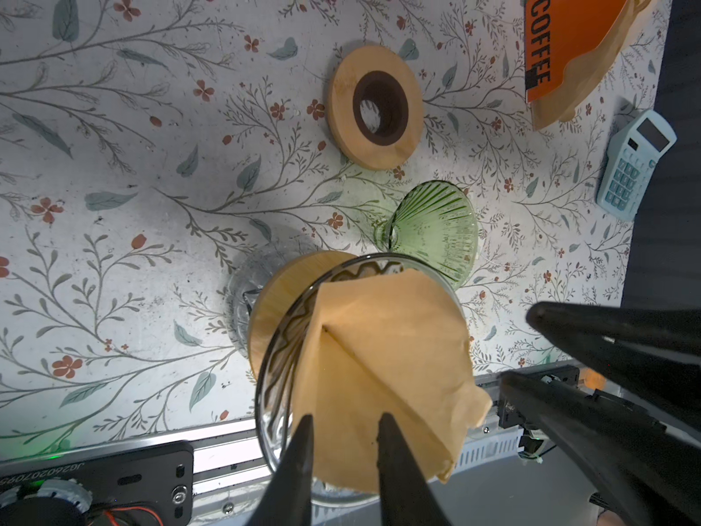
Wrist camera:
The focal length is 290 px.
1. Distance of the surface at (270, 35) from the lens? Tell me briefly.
The range from the camera to the surface at (270, 35) is 9.7 in.
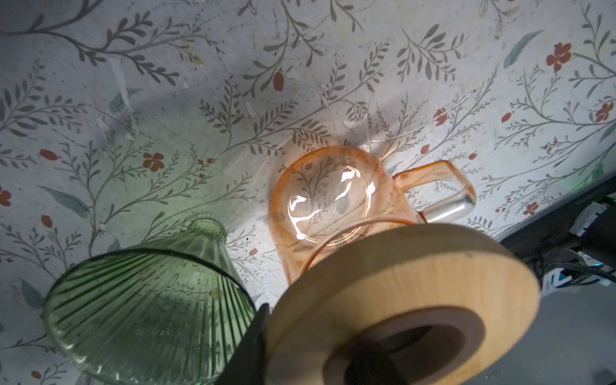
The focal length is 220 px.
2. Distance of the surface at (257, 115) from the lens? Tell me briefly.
The range from the camera to the surface at (257, 115) is 6.0 in.
